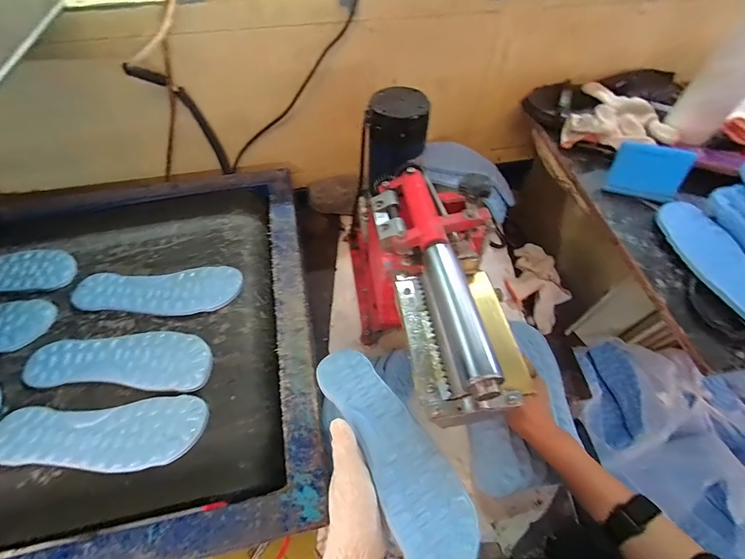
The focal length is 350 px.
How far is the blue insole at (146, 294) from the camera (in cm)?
52.3
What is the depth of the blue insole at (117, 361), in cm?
46.3
